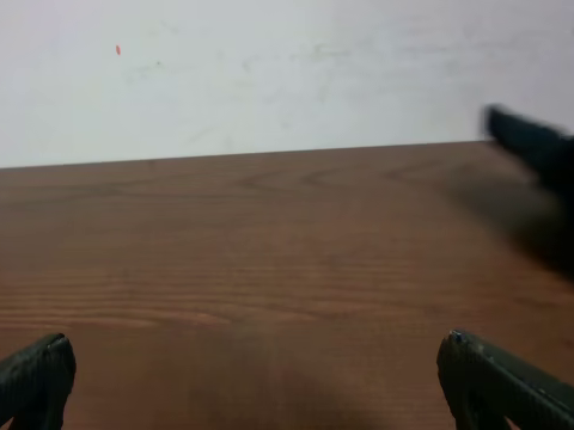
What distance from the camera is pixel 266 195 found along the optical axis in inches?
19.66

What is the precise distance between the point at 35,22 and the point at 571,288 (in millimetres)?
680

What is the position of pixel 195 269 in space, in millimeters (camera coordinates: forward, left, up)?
(379, 91, -54)

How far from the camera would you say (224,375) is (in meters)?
0.278

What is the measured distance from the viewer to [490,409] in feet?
0.271

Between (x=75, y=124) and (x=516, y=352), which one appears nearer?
(x=516, y=352)

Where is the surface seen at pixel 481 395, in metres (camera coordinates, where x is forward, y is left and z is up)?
(0.083, -0.040, -0.037)

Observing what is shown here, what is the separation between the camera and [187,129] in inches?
22.98

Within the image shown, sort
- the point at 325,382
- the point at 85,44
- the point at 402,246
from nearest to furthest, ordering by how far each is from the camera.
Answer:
the point at 325,382 → the point at 402,246 → the point at 85,44

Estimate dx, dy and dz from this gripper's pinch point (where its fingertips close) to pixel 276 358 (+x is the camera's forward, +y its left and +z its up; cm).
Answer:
(19.5, 0.0, -7.4)

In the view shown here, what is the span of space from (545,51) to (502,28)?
0.251ft

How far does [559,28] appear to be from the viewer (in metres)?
0.547

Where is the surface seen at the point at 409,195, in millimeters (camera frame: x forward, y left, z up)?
(490, -149, 24)

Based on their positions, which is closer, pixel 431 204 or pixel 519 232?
pixel 519 232

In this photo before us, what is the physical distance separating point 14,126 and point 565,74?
81.6cm

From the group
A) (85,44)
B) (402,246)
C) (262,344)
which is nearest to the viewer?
(262,344)

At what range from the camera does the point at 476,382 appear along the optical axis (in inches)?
3.28

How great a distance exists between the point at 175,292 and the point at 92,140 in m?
0.358

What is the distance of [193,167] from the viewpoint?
0.577 m

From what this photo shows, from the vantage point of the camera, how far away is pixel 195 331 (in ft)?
1.025

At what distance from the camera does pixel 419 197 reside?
48.6 cm

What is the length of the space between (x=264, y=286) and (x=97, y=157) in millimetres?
402

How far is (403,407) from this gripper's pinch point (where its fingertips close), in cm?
20.5

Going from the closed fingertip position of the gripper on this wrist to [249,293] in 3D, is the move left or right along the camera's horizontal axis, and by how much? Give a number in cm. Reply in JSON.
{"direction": "left", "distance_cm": 2.6}

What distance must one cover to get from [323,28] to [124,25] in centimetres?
26.7

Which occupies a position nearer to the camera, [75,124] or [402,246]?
[402,246]

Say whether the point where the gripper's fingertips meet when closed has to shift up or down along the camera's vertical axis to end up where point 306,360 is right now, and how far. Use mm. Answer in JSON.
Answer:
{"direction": "down", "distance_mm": 74}
